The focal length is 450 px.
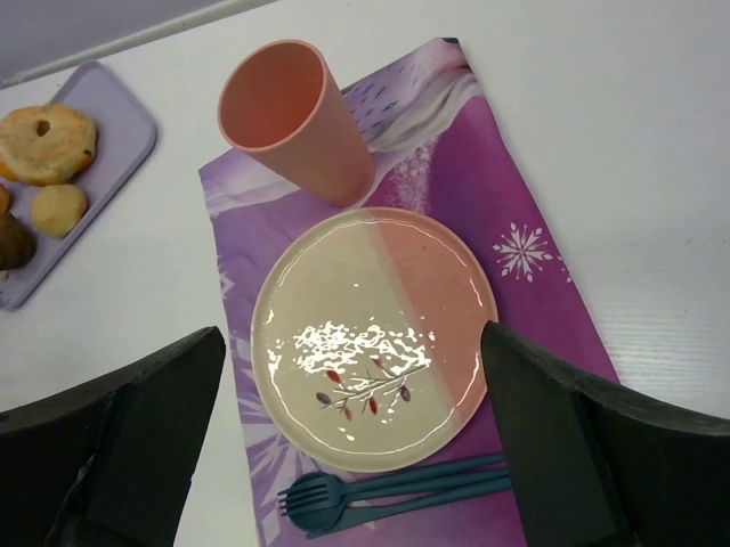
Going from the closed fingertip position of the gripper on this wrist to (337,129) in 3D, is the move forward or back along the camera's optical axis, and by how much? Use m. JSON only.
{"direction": "forward", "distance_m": 0.163}

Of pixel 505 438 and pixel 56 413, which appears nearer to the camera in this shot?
pixel 56 413

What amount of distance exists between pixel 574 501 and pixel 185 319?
41.8 centimetres

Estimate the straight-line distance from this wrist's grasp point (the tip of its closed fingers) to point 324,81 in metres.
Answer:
0.20

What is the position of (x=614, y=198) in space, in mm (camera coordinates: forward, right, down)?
(325, 179, -57)

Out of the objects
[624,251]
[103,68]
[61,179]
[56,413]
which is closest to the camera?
[56,413]

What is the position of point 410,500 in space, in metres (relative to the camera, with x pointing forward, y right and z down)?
(0.317, 0.030, 0.159)

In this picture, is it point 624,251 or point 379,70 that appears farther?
point 379,70

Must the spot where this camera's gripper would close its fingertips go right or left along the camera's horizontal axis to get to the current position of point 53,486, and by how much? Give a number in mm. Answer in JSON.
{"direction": "left", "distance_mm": 44}

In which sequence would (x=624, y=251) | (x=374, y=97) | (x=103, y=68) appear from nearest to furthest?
(x=624, y=251) < (x=374, y=97) < (x=103, y=68)

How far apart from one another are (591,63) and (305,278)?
29.2cm

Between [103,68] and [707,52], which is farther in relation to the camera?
[103,68]

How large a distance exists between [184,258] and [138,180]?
134 millimetres

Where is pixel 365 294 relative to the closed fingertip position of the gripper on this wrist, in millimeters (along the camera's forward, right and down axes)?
(218, 4, -5)

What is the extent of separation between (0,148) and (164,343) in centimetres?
32.0

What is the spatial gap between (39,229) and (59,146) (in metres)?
0.10

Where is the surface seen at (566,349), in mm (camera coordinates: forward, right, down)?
(303, 135, 49)

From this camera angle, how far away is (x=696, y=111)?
31.9 centimetres

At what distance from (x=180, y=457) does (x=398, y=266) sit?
264 millimetres

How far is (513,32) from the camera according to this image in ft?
1.28

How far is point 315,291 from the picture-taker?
0.39 m

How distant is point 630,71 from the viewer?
34.4 cm

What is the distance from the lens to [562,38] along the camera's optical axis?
37.2 centimetres

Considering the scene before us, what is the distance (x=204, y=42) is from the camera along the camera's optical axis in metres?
0.54

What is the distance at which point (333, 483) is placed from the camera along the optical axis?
0.34m

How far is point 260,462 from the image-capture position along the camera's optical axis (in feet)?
1.20

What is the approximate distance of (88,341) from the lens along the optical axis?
0.48 m
